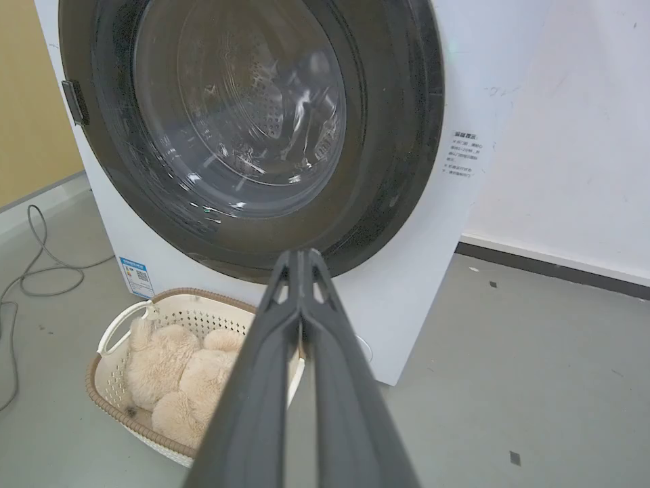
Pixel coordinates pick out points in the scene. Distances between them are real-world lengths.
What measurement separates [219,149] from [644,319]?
42.61 inches

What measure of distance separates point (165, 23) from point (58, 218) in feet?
3.019

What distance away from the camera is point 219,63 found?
0.416m

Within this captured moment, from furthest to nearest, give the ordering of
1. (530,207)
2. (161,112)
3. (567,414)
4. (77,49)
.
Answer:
(530,207) > (567,414) > (161,112) > (77,49)

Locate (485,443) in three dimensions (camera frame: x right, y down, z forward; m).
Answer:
(0.274, 0.341, 0.587)

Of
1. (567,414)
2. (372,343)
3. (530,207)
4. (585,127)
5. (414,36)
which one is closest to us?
(414,36)

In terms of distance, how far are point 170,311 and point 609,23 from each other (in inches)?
38.39

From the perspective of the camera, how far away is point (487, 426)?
61.2 centimetres

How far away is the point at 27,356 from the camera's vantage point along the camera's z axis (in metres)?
0.604

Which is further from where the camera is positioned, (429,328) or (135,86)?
(429,328)

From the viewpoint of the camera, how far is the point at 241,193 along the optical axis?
50.6 centimetres

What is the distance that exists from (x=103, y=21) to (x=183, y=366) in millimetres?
484

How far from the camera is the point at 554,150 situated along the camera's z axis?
2.579ft

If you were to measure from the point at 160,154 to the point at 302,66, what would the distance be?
253 millimetres

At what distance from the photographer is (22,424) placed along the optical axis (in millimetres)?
505

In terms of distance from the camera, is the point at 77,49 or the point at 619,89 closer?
the point at 77,49

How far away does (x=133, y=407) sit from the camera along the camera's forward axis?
506 mm

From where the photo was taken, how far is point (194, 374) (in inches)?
19.51

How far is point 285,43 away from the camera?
0.372 m

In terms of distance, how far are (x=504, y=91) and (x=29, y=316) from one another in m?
0.955

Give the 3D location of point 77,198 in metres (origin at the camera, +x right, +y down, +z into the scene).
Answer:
(-0.871, -0.159, 1.086)

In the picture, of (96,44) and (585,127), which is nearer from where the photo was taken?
(96,44)

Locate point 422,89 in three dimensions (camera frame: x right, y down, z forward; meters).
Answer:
(0.085, -0.136, 0.299)
